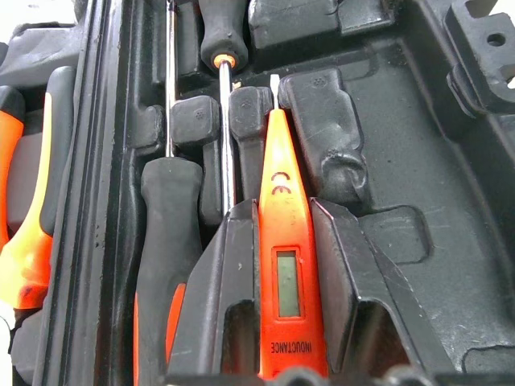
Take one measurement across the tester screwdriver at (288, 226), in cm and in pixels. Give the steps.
Physical size ≈ 1.5 cm
Edge pixels: (259, 226), (312, 226)
Apparent size = 312 − 259 = 53 px
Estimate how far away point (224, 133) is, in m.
0.116
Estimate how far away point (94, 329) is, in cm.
9.2
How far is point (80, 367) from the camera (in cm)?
8.9
